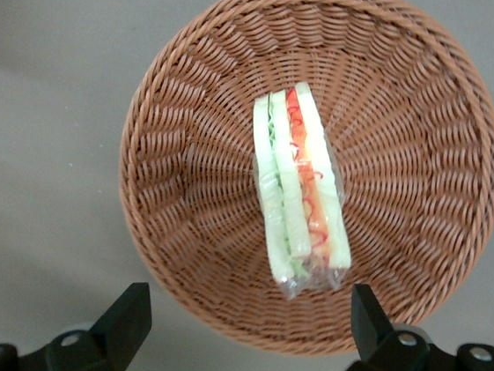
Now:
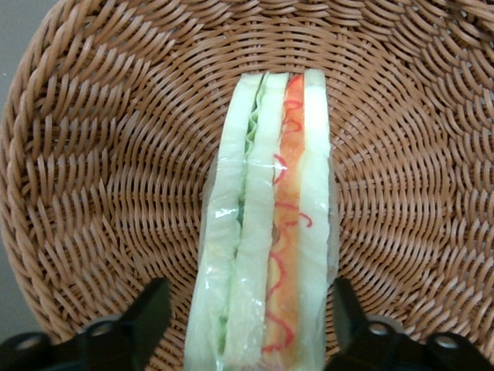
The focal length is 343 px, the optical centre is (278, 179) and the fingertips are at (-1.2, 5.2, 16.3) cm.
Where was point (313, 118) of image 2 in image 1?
[309, 114]
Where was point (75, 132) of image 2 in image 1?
[159, 168]
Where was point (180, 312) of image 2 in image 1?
[257, 274]
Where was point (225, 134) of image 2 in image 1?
[256, 139]
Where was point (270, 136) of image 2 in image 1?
[284, 132]
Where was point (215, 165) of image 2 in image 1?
[255, 160]
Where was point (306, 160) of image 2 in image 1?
[310, 140]
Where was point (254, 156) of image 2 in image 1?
[277, 147]
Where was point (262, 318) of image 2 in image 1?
[307, 231]
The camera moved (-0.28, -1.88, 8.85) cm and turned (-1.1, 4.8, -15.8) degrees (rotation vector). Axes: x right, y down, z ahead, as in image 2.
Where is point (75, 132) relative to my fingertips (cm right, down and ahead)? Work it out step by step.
In image 1: (159, 168)
Lens distortion: small
Without the rotation = (159, 168) rotated by (1.1, -4.8, 15.8) degrees = (135, 124)
Disparity in x = 135 − 75 = 60 px
Pixels from centre = 135 − 278 = -143 px
Depth = (focal length × move right − pixels from centre × move ahead) / disparity = (343 × (-0.28) − (-143) × 8.85) / 60 = (-96.04 − (-1265.55)) / 60 = 1169.51 / 60 = 19.5 cm
Right of the camera ≈ -11.7 cm
Down from the camera ≈ -2.7 cm
Offset = (right, down, depth) − fingertips = (-11.7, -2.7, 19.5) − (-1.2, 5.2, 16.3) = (-10.5, -7.9, 3.2) cm
Between the fingers? no
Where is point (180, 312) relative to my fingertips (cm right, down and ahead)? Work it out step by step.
In image 1: (257, 274)
Lens distortion: small
Without the rotation = (257, 274) rotated by (1.1, -4.8, 15.8) degrees = (204, 255)
Disparity in y = 255 − 312 = -57 px
Pixels from centre = 255 − 179 = 76 px
Depth = (focal length × move down − pixels from centre × move ahead) / disparity = (343 × (-1.88) − 76 × 8.85) / (-57) = (-644.84 − 672.6) / (-57) = -1317.44 / (-57) = 23.1 cm
Right of the camera = (x − centre x) × depth / focal length = (180 − 278) × 23.1 / 343 = -6.6 cm
Down from the camera = (y − centre y) × depth / focal length = (312 − 179) × 23.1 / 343 = 9.0 cm
Offset = (right, down, depth) − fingertips = (-6.6, 9.0, 23.1) − (-1.2, 5.2, 16.3) = (-5.4, 3.8, 6.8) cm
Between the fingers? no
